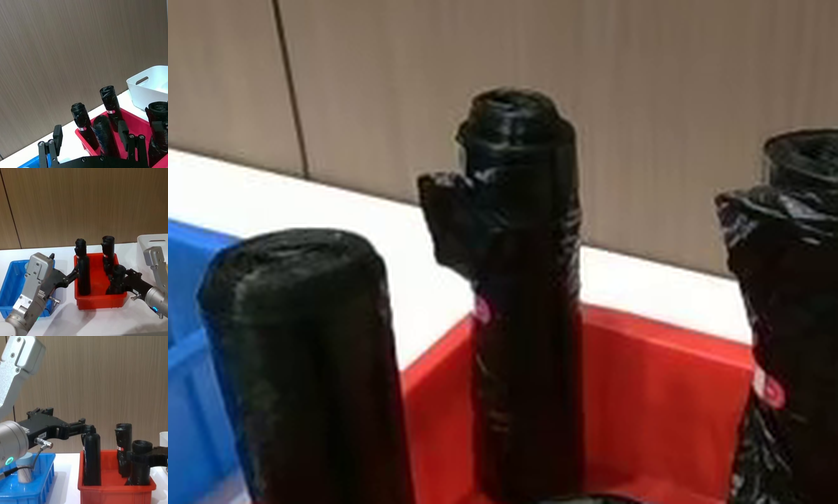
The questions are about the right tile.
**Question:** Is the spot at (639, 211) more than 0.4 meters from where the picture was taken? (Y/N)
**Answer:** Y.

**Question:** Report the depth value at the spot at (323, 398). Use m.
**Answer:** Maybe 0.241 meters.

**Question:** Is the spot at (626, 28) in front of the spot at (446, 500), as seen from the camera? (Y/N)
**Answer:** N.

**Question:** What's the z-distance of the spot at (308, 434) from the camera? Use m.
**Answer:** Roughly 0.245 meters.

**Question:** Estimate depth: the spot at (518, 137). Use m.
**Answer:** 0.323 meters.

